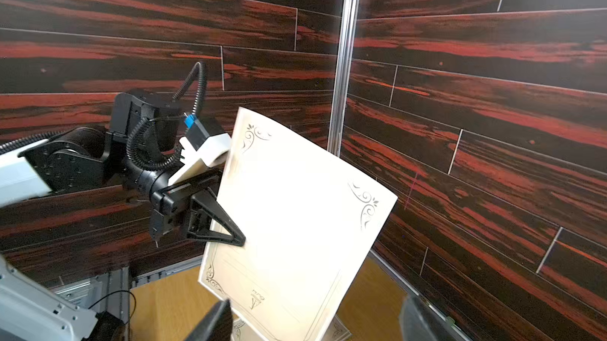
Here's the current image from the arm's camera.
From the fingertips, the distance to the top paper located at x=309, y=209 comes to 184mm.
